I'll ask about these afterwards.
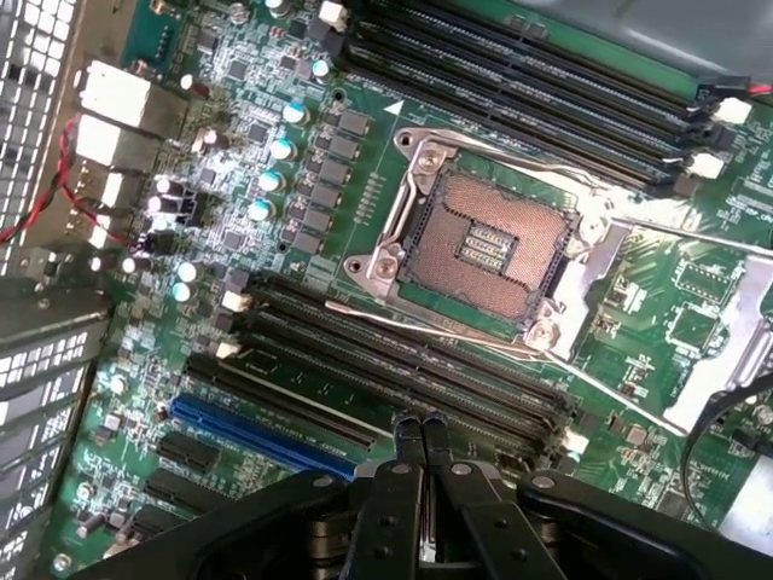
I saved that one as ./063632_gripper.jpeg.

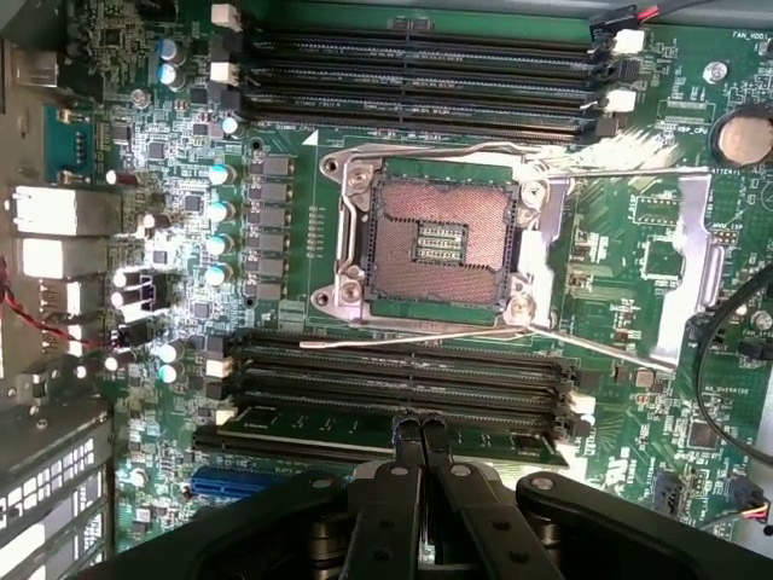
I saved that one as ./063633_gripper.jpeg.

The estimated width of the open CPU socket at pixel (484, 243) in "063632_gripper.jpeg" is 6.1 centimeters.
